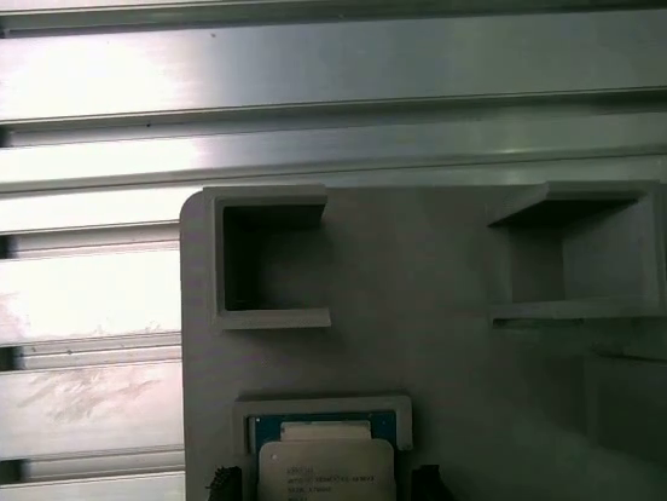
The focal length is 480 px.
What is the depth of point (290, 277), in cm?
16.7
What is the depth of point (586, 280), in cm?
15.7
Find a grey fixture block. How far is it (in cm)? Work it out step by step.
Pixel: (585, 241)
Edge pixels: (508, 252), (663, 248)
Apparent span = √((663 - 508)² + (252 - 248)²) = 155 px
True span ≈ 4.6 cm
Distance from the camera = focal length · true span / apparent span = 480 · 4.6 / 155 = 14.2 cm
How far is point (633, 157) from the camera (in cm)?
17.9
